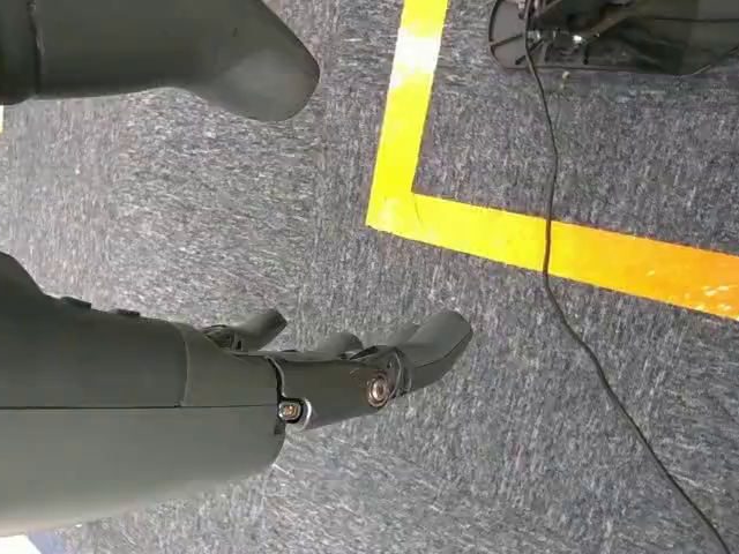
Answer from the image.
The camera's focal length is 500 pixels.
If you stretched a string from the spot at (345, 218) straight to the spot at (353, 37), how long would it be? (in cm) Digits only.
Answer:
18.9
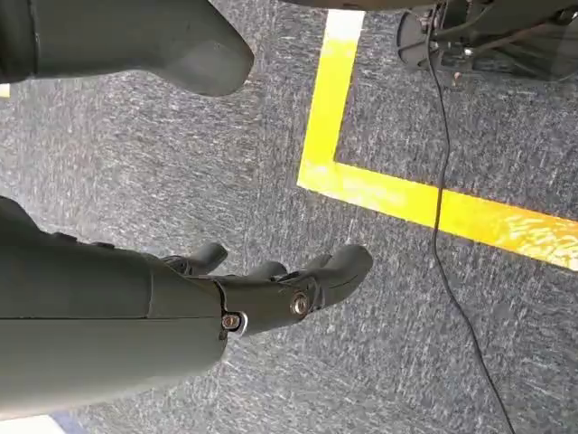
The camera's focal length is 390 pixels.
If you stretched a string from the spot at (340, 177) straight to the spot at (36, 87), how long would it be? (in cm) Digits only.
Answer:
72.3
